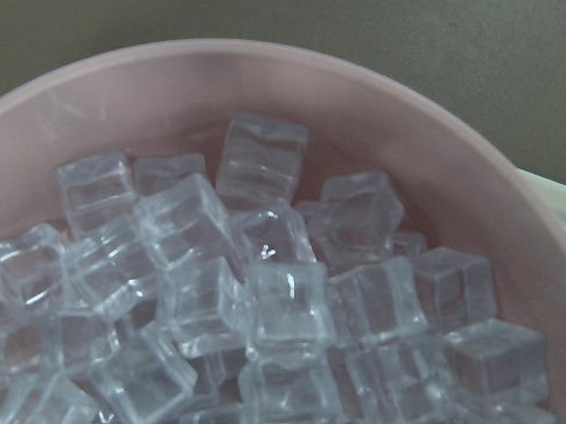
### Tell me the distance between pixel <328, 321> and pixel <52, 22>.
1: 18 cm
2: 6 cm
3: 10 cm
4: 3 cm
1

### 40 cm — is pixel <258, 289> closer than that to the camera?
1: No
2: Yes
2

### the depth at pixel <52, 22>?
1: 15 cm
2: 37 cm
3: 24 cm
3

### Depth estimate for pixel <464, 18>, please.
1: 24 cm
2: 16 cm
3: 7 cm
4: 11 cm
1

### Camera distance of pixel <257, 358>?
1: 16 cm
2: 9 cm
1

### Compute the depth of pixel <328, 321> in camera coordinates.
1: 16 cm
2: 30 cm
1

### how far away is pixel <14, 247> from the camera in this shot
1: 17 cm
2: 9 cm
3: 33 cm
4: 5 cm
1

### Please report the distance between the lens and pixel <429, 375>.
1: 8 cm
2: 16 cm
2

